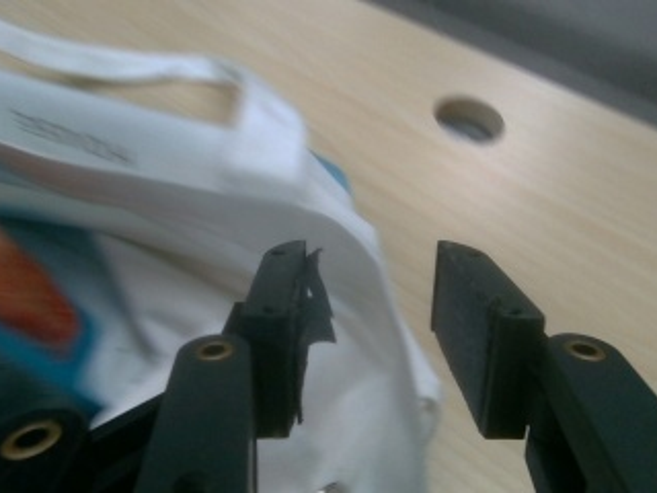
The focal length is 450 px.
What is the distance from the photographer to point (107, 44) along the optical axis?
0.33m

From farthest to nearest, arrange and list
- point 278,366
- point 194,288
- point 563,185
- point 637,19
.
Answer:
point 637,19
point 563,185
point 194,288
point 278,366

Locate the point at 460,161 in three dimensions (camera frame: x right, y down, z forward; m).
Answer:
(0.088, -0.056, 0.295)

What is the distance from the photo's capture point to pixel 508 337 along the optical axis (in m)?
0.07

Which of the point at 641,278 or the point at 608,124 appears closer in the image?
the point at 641,278

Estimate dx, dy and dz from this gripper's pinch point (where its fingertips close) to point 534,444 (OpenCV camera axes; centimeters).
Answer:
(2.5, 2.4, -4.0)

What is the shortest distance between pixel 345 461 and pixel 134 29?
336mm

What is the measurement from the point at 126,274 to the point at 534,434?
191 millimetres

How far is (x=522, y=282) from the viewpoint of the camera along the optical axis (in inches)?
9.76

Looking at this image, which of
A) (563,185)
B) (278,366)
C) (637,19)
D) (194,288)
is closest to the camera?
(278,366)

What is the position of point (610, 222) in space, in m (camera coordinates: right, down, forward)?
(0.178, -0.015, 0.279)

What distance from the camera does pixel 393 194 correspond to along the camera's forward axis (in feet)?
0.90

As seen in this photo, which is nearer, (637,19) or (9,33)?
(9,33)

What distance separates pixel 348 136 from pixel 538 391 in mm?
244

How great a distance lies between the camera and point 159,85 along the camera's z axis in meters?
0.31

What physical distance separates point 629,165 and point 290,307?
326 millimetres

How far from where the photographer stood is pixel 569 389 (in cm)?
6.1

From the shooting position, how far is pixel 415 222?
0.862 ft

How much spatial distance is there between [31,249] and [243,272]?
4.13 inches

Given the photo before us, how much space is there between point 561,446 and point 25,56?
1.254 feet

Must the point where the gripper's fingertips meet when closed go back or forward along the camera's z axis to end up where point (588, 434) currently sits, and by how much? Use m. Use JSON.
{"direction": "back", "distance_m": 0.057}

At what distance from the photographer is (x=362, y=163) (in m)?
0.28

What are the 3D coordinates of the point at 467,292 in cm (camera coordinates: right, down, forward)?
(2.7, 0.9, 8.6)

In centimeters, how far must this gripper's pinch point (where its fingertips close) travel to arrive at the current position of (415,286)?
13.4

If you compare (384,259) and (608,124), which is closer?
(384,259)

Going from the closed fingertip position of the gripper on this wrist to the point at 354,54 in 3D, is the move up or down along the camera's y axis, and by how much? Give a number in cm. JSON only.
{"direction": "up", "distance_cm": 15.8}

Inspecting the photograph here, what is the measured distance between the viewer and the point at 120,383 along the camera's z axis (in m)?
0.19
